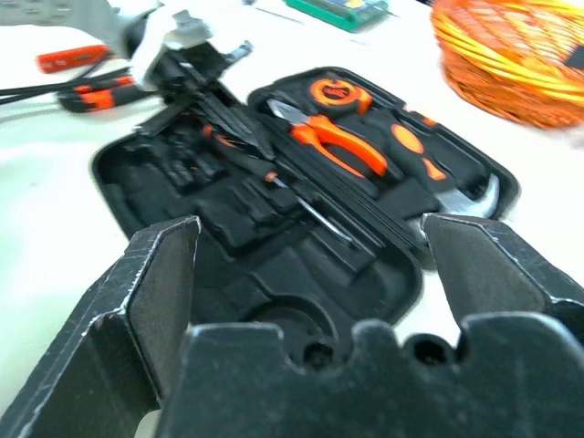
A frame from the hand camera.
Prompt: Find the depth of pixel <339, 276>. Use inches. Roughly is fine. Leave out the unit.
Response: 9

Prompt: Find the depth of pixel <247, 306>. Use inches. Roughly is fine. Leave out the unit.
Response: 8

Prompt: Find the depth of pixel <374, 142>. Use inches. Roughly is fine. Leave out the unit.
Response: 13

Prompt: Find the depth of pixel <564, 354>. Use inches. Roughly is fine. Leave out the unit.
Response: 2

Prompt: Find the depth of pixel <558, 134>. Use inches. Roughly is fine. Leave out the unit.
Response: 16

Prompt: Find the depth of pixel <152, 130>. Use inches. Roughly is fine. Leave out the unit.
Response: 12

